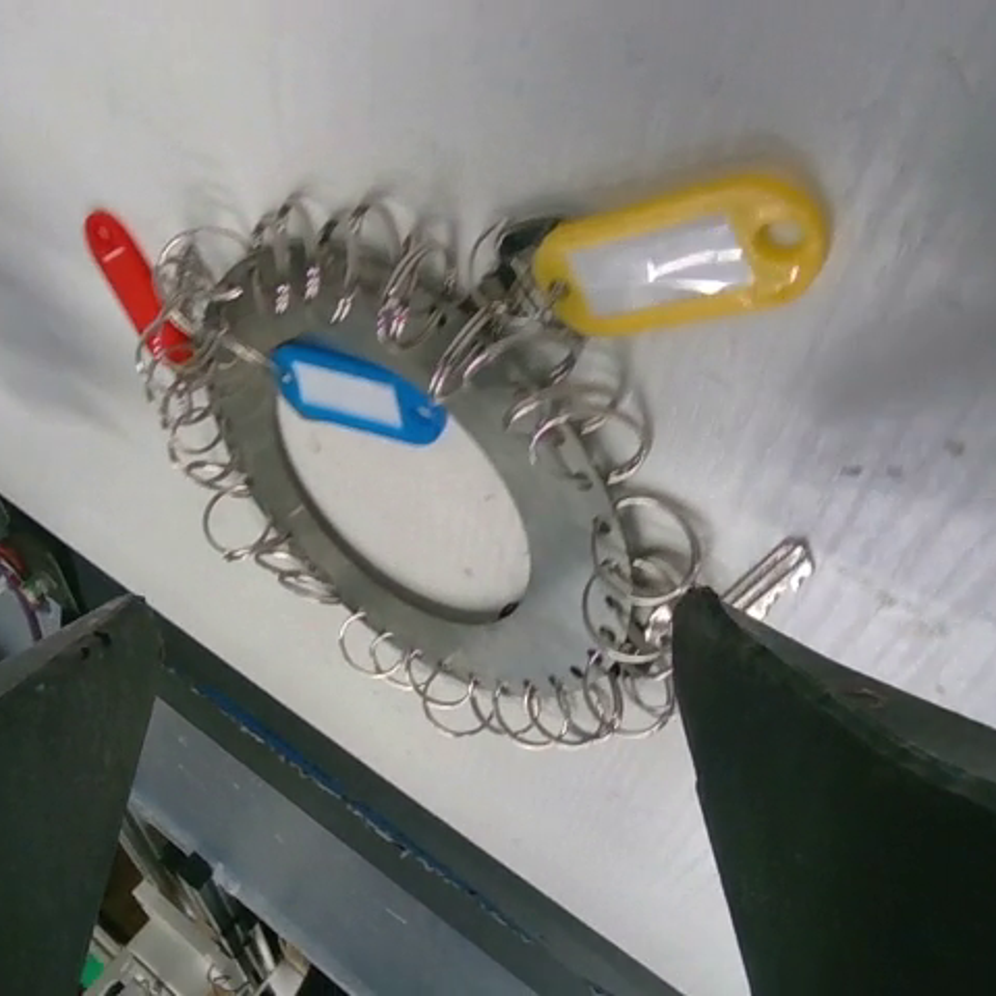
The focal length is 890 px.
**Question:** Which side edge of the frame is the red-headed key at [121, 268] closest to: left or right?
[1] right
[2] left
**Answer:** 2

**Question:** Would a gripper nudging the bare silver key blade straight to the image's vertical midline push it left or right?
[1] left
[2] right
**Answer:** 1

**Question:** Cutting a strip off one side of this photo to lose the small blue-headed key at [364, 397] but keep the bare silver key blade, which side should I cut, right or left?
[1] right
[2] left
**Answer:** 2

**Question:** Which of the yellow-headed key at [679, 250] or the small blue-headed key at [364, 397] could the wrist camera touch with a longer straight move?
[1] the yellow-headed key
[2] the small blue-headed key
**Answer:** 2

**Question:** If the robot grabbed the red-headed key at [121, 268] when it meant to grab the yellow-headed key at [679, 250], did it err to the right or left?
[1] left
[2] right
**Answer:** 1

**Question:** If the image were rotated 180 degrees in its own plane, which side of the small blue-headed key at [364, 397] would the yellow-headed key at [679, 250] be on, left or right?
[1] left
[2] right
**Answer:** 1

